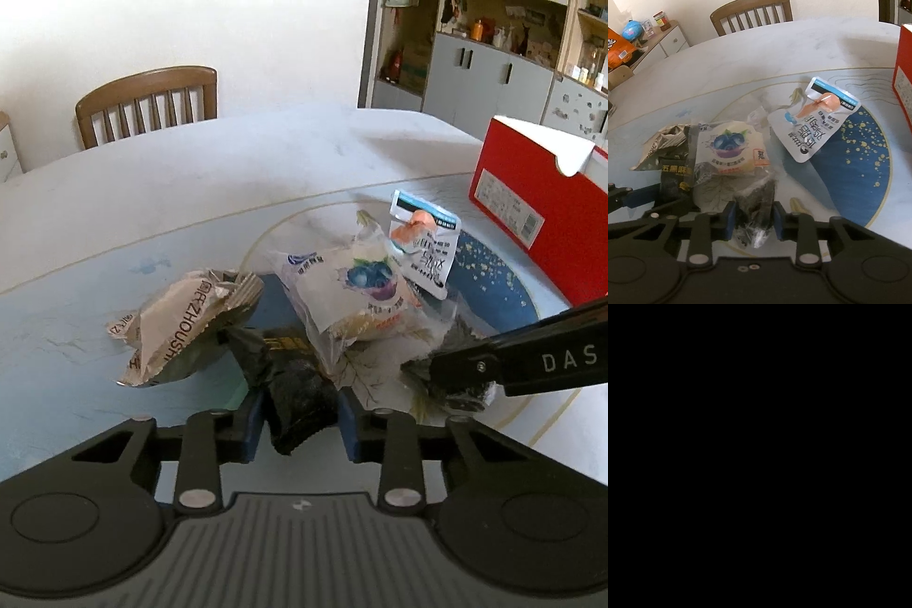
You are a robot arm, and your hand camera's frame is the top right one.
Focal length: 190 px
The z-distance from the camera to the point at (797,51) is 34.0 cm.
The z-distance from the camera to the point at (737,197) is 14.0 cm.
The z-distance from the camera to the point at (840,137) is 20.8 cm.
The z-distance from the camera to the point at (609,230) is 9.4 cm.
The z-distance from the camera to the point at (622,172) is 27.9 cm.
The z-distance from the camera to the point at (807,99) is 24.3 cm.
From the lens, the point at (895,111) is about 20.8 cm away.
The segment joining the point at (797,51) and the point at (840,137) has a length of 23.2 cm.
